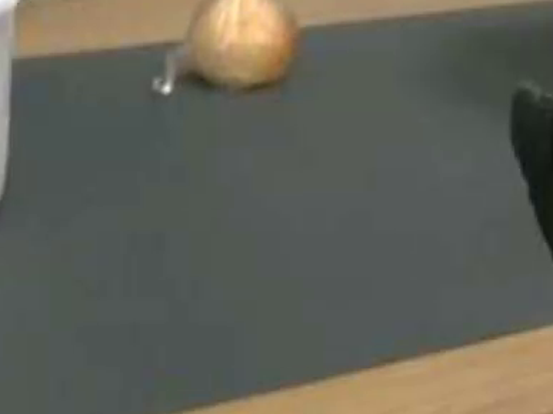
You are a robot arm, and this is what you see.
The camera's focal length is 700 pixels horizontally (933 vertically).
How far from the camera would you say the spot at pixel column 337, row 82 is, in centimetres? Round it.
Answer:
roughly 52 cm
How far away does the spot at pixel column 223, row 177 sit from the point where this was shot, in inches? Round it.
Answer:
roughly 16 in
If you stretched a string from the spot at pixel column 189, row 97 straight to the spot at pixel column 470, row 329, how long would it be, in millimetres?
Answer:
roughly 260 mm
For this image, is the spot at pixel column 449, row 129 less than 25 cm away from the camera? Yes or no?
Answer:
no
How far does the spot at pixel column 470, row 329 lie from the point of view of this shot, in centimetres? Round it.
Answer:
roughly 30 cm
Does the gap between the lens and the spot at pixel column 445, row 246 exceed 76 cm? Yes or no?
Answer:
no
